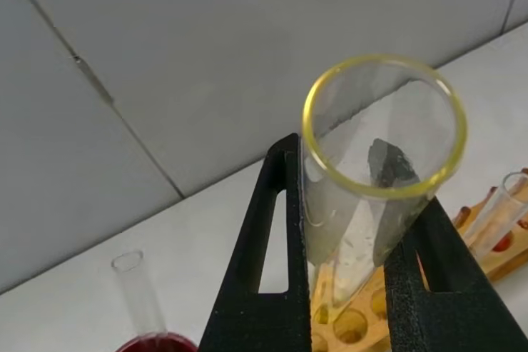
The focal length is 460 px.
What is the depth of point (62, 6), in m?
0.277
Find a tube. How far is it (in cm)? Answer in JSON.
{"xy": [515, 197], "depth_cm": 33.0}
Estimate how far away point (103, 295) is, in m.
0.428
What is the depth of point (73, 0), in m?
0.278
